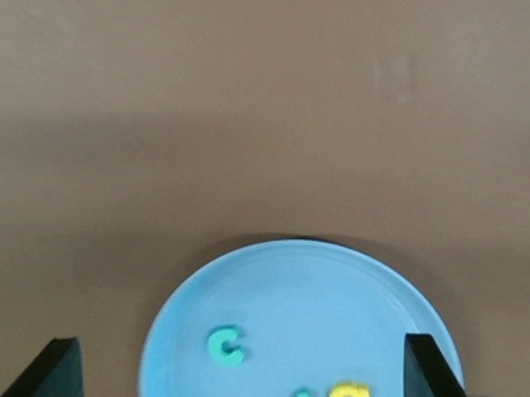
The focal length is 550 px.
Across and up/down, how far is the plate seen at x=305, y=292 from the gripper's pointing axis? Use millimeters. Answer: 25 mm to the right, then 48 mm down.
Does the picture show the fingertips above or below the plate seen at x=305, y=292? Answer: Below.
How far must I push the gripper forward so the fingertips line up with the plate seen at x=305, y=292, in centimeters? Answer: Roughly 17.8 cm.
